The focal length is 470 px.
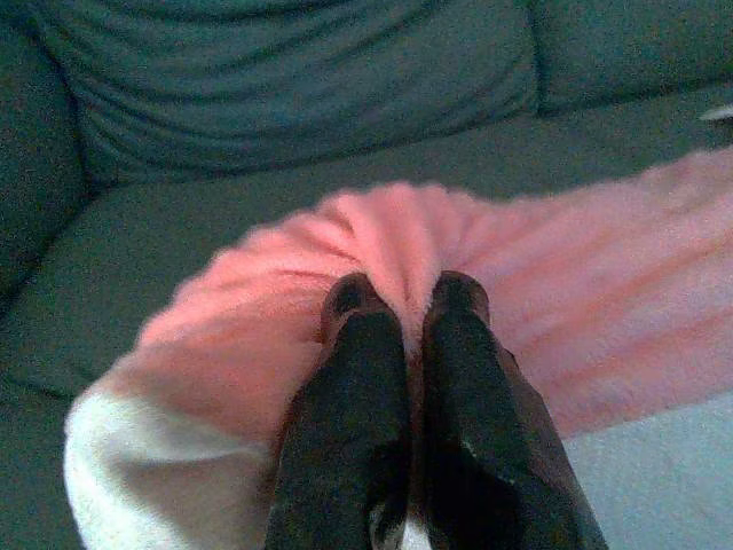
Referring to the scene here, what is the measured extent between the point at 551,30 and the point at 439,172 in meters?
0.235

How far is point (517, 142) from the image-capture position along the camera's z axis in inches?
17.15

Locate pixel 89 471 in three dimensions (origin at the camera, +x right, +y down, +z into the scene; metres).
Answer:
(-0.041, 0.029, 0.068)

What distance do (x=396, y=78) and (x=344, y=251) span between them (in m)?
0.375

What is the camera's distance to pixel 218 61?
1.311ft

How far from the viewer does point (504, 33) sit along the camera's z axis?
18.48 inches

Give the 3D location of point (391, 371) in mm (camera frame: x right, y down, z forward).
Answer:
(3, 13, 64)

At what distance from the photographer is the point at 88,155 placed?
0.443 metres

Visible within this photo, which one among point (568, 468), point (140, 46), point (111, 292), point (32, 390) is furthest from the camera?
point (140, 46)

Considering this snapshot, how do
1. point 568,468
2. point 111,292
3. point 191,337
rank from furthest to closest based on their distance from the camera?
point 111,292 > point 191,337 > point 568,468

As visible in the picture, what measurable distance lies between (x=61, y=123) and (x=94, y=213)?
0.323ft

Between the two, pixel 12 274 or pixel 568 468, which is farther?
pixel 12 274

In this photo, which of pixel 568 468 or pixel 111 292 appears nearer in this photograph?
pixel 568 468

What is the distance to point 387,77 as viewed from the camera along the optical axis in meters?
0.435

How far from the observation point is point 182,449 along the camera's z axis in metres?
0.066

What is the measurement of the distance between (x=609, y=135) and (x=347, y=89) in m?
0.247

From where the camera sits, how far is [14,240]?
343 millimetres

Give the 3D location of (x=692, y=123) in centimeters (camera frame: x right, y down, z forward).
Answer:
(29.9, -14.1, 42.7)

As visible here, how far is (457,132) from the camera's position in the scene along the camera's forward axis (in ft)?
1.524

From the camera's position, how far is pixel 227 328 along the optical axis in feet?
0.332

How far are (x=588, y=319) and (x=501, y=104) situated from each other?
43.3cm

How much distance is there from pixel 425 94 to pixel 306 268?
384 millimetres

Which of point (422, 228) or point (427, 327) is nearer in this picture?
point (427, 327)
